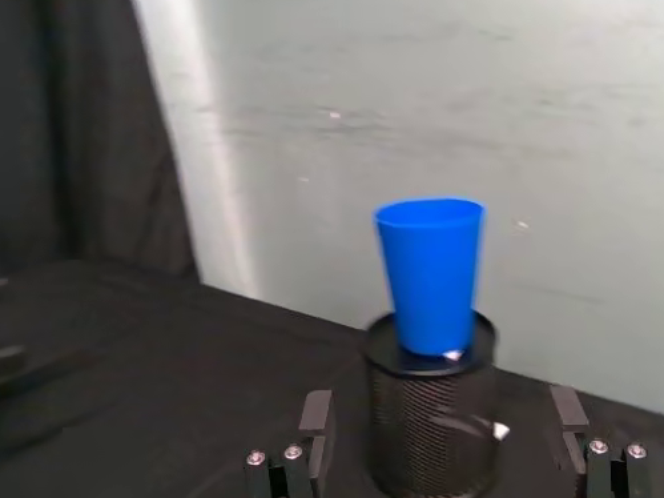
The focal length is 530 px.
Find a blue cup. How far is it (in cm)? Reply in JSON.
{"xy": [431, 235], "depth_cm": 27.3}
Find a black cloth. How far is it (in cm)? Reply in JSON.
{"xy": [200, 374], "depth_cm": 48.1}
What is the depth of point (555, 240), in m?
0.68
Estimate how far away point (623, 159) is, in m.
0.60
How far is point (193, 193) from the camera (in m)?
1.10
